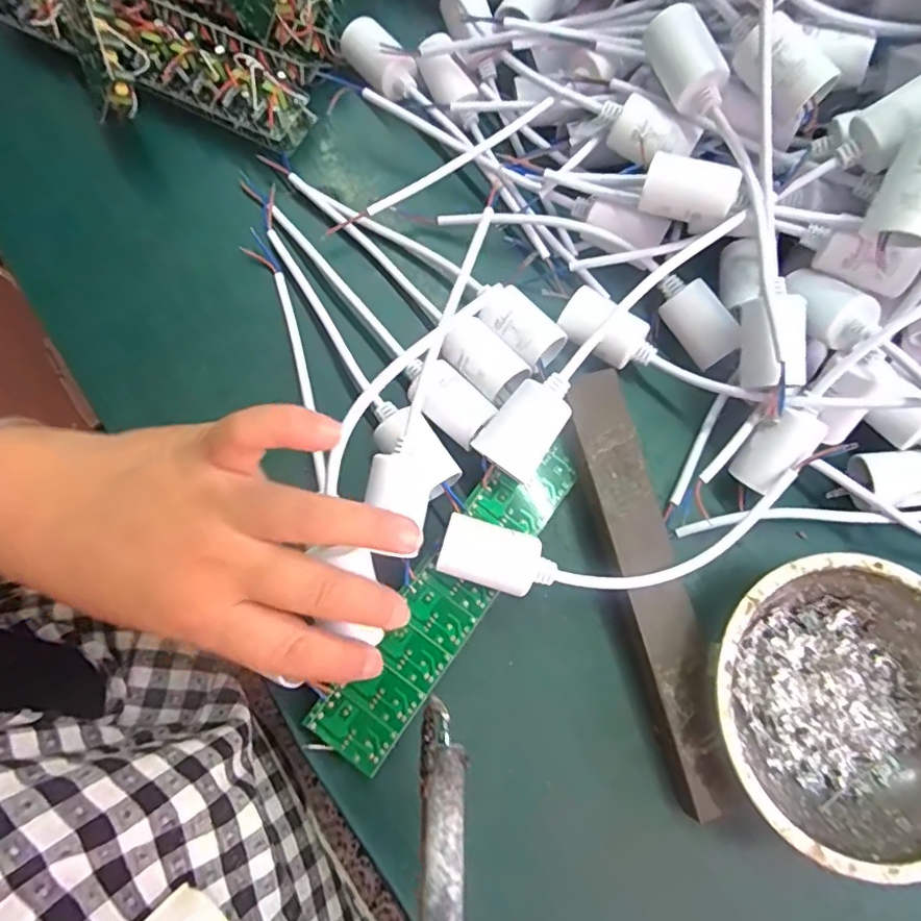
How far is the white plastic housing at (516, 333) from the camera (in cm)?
32.1
